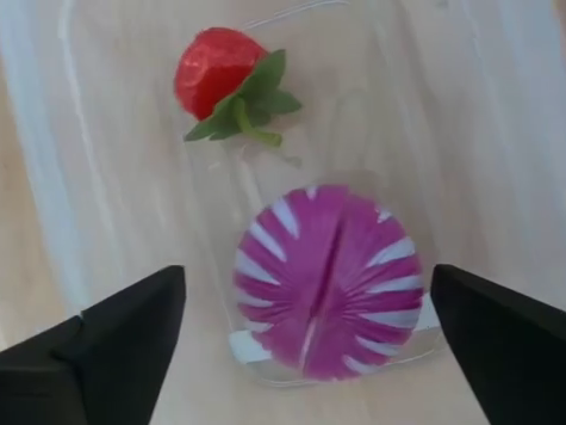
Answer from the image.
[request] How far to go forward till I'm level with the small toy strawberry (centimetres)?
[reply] 2.8 cm
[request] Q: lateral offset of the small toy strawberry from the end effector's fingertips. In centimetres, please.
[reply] Left by 2.4 cm
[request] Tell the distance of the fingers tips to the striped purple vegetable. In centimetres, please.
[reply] 1.5 cm
